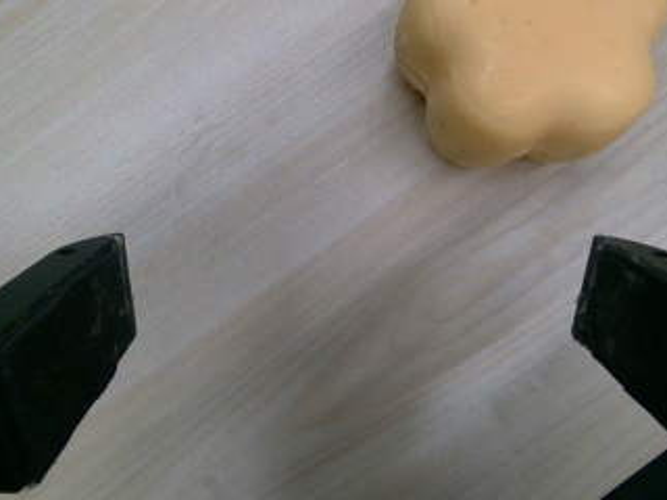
1. Quick one: depth of point (157, 340)? Measure in cm. Tell me briefly.
Somewhere near 13.2 cm.
2. Please tell me whether point (442, 115) or point (567, 215) is farther from the camera. Answer in a sentence.
Point (567, 215) is more distant.
3. Could you work out the distance between point (157, 340) and the toy @ (526, 71)? Measure in cm. Answer in a sentence.
It's about 12.1 cm.
4. Which is closer: point (645, 390), the toy @ (526, 71)? Answer in a sentence.
Point (645, 390) is in front.
5. Estimate how far point (428, 380) lies from point (547, 207) in the physical scene. Measure in cm. Answer in a sentence.
It's about 6.3 cm.
